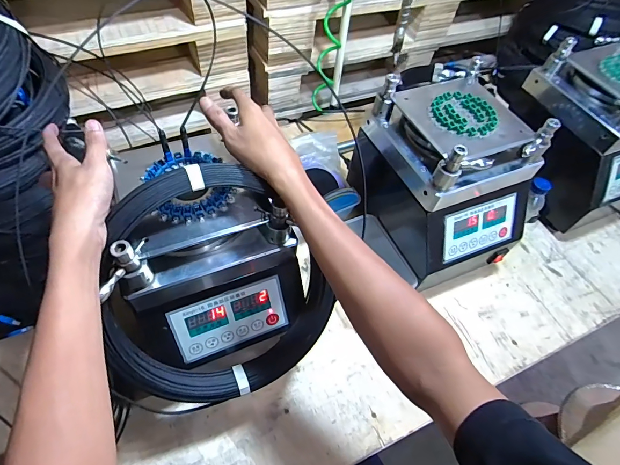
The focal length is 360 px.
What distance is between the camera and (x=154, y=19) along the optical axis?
78.7cm

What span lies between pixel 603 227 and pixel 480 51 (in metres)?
0.735

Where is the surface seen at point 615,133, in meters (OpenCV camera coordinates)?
(0.544, -0.174, 0.666)

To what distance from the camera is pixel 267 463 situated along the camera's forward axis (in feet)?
1.663

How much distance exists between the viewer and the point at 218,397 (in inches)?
17.51

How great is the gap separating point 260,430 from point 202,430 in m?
0.088

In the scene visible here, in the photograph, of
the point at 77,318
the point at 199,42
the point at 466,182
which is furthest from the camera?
the point at 199,42

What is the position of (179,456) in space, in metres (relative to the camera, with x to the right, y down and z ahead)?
(-0.193, 0.329, 0.497)

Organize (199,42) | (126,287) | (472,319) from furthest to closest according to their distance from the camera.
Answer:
1. (199,42)
2. (472,319)
3. (126,287)

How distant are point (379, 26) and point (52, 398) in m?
1.060

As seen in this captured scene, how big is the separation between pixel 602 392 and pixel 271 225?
1.229 meters

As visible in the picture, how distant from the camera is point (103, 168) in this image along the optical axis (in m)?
0.351

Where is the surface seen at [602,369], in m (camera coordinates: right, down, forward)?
(1.173, 0.557, 1.450)

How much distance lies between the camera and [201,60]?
2.780ft

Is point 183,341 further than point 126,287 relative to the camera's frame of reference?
Yes

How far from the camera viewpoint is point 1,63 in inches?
18.50

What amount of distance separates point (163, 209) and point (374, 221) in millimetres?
420

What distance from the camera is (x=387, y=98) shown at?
60.4cm

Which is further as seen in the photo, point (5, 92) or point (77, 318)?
point (5, 92)

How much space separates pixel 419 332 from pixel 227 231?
0.240 meters

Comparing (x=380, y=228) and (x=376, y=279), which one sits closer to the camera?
(x=376, y=279)

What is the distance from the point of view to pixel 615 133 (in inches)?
26.20

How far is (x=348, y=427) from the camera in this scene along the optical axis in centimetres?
54.9
